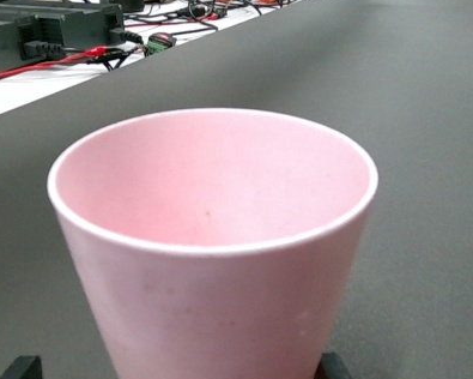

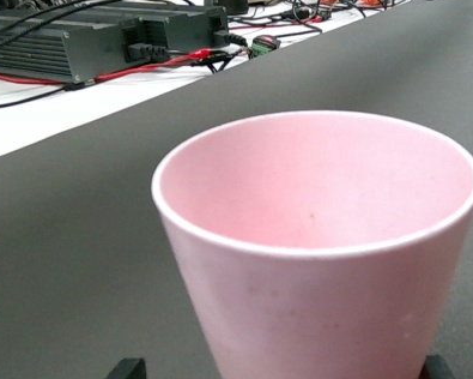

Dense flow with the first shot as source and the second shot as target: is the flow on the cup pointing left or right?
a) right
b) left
a
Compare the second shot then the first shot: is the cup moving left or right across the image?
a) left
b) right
a
